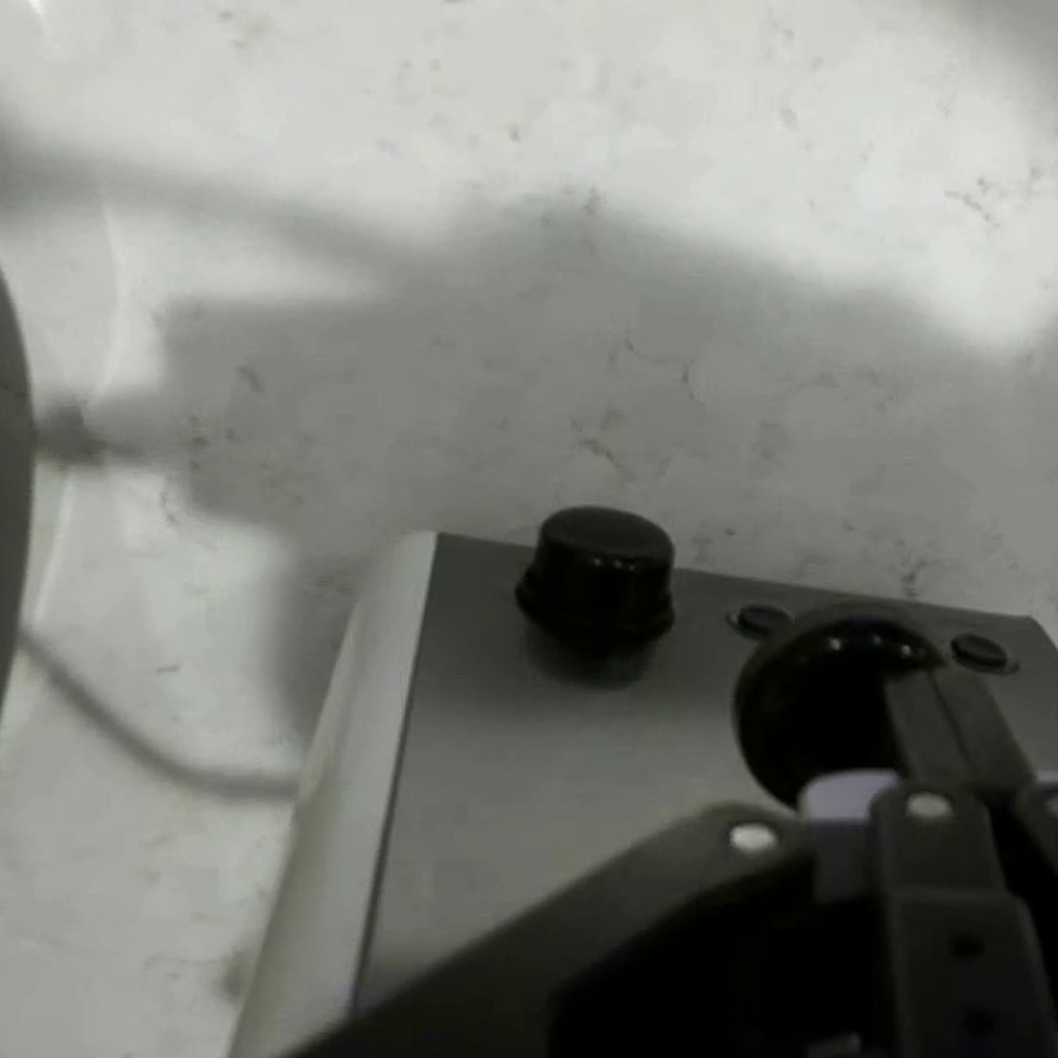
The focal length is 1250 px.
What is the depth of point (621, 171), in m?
0.25
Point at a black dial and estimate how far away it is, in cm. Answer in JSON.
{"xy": [600, 588], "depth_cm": 22.6}
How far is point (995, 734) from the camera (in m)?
0.15
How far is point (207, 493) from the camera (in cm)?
26.8
